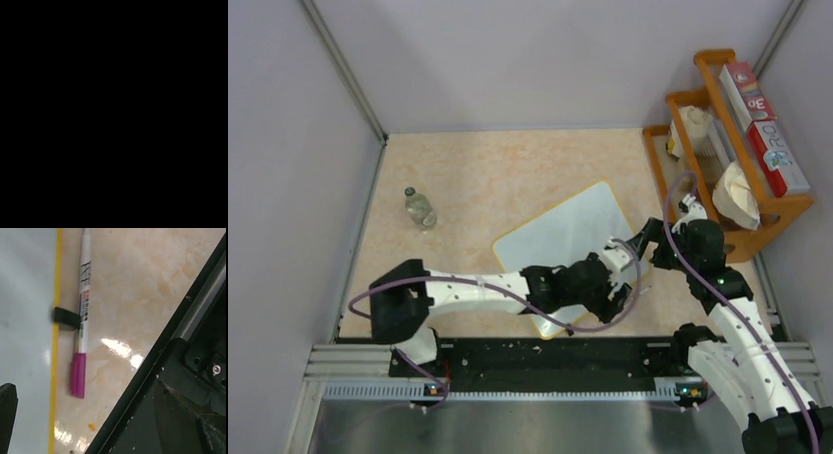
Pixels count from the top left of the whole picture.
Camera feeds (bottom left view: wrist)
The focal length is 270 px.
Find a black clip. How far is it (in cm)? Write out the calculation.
Location: (65, 317)
Edges: (51, 313), (79, 324)
Size in pixels = sqrt((79 - 51)^2 + (324 - 313)^2) = 30 px
Physical size: about 2.7 cm
Depth = focal length * physical size / size in pixels = 270 * 2.7 / 30 = 24.3 cm
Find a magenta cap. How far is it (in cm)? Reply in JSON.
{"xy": [78, 375], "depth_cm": 25.2}
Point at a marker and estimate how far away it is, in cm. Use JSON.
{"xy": [84, 319], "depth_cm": 25.6}
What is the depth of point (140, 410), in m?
0.273
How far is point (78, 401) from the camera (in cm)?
26.0
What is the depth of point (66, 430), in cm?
25.7
